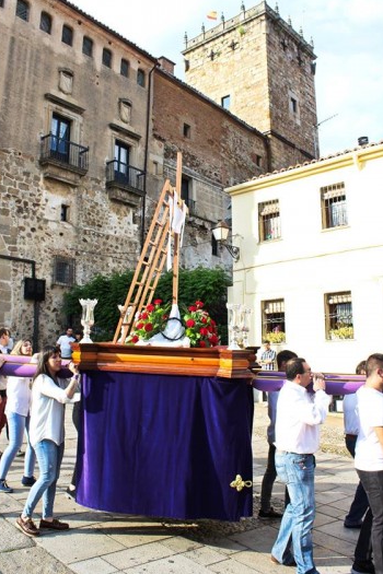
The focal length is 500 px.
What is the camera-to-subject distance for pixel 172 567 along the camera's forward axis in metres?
3.65

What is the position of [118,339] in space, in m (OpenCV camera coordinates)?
(-0.87, 0.63, 5.94)

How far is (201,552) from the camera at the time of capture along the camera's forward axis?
397 centimetres

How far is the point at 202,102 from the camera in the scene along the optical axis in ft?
84.3

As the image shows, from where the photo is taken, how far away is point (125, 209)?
68.8 ft

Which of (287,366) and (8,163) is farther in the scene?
(8,163)

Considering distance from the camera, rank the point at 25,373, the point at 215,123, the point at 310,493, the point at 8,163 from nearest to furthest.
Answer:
the point at 310,493, the point at 25,373, the point at 8,163, the point at 215,123

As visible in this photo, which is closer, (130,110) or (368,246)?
(368,246)

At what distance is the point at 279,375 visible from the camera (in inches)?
176

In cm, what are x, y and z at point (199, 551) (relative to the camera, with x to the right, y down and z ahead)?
(6, 210, 399)

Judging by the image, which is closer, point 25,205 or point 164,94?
point 25,205

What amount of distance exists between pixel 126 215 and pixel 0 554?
18004 millimetres

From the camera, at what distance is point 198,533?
14.5 ft

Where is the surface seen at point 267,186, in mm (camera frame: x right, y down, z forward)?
(2483, -3291, 16121)

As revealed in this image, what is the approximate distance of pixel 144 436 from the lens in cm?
406

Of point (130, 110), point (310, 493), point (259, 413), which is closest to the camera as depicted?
point (310, 493)

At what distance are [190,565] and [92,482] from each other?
101 cm

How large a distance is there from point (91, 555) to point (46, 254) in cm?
1504

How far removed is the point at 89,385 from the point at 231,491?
1441 mm

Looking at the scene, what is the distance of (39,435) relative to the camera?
14.1ft

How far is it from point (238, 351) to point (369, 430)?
43.5 inches

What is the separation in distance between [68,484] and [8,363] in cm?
195

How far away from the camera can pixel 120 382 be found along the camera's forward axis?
414 cm
